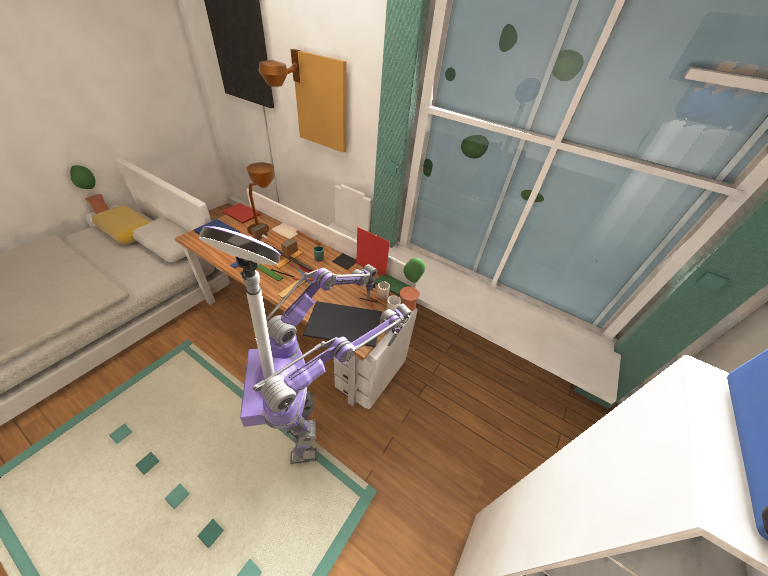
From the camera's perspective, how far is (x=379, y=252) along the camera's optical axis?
2.285 meters

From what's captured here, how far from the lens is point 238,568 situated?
171.4 centimetres

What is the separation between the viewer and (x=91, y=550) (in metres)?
1.715

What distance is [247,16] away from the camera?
259.2 centimetres

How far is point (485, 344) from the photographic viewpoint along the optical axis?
298.9 cm

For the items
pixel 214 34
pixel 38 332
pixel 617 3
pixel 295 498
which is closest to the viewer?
pixel 617 3

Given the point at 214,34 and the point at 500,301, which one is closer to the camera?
the point at 500,301

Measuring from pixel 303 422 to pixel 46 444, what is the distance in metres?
1.797

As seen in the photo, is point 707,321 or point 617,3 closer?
point 617,3

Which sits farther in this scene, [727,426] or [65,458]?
[65,458]

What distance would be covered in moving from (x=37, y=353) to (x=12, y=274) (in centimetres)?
88.3

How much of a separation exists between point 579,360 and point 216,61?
423.6 cm

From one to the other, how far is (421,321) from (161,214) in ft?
9.168

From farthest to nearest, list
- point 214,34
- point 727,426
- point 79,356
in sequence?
point 214,34, point 79,356, point 727,426

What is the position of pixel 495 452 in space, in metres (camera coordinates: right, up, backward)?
(0.811, -1.197, -2.283)

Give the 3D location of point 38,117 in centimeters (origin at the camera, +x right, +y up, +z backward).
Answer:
(-284.5, 140.4, -258.4)

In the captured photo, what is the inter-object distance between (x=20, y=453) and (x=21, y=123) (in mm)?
2506

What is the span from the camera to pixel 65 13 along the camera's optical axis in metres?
2.464

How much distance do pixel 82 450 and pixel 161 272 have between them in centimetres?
135.6

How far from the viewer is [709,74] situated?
139.8 cm

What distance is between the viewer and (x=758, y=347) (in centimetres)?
169.3

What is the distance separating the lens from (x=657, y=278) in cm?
197.4

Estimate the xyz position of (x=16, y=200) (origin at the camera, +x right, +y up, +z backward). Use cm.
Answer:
(-314.5, 74.9, -268.6)
